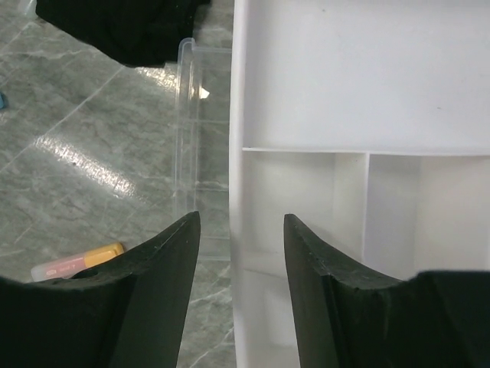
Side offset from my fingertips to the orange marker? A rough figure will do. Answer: 23 centimetres left
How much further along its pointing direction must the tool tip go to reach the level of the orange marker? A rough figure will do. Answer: Around 7 centimetres
